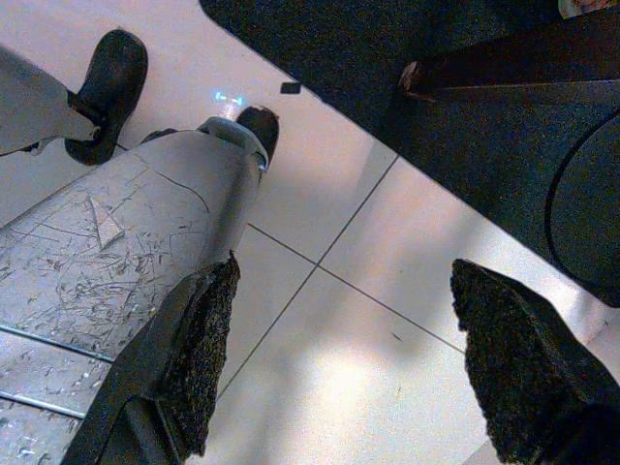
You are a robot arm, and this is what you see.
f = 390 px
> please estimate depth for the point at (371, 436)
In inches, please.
31.6 in from the camera.
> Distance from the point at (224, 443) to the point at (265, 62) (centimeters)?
Approximately 71.7 cm.
